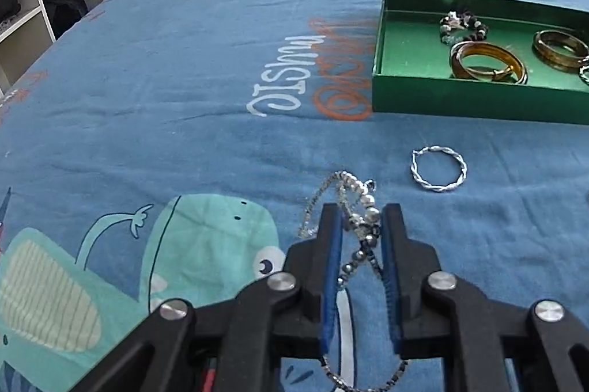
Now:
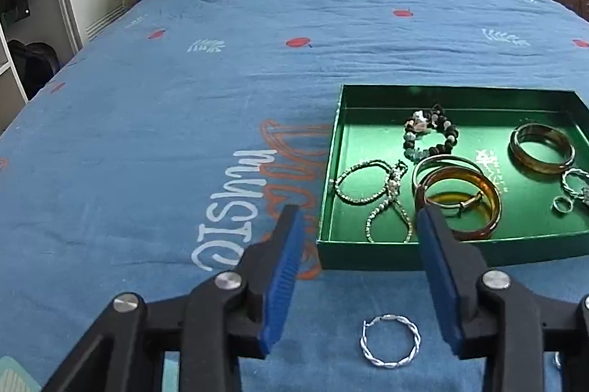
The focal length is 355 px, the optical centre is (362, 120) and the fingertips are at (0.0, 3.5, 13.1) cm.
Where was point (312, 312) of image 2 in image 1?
[363, 144]
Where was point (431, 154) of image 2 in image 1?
[465, 40]
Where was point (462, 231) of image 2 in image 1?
[494, 84]
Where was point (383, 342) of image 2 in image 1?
[432, 169]
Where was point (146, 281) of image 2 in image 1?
[197, 130]
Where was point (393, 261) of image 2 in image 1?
[437, 106]
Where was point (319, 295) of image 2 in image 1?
[370, 131]
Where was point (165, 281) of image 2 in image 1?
[218, 127]
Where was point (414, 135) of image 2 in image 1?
[449, 28]
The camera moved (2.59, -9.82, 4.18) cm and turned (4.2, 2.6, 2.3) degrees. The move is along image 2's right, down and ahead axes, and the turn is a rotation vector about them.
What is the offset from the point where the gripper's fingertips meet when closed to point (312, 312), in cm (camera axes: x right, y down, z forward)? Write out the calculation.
In image 1: (363, 144)
Lens distortion: too large to triangulate
Estimated depth ≈ 22.2 cm
Right of the camera ≈ -3.5 cm
Down from the camera ≈ 13.6 cm
From the fingertips = (right, down, depth) - fingertips = (-3.5, 13.6, 22.2) - (0.0, 3.5, 13.1) = (-3.5, 10.1, 9.1) cm
If I closed now, would that point be between the fingertips? no
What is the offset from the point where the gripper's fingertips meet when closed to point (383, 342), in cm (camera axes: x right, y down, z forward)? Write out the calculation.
In image 1: (432, 169)
Lens distortion: too large to triangulate
Estimated depth ≈ 20.3 cm
Right of the camera ≈ 1.4 cm
Down from the camera ≈ 14.8 cm
From the fingertips = (right, down, depth) - fingertips = (1.4, 14.8, 20.3) - (0.0, 3.5, 13.1) = (1.4, 11.3, 7.2) cm
If I closed now, would that point be between the fingertips? no
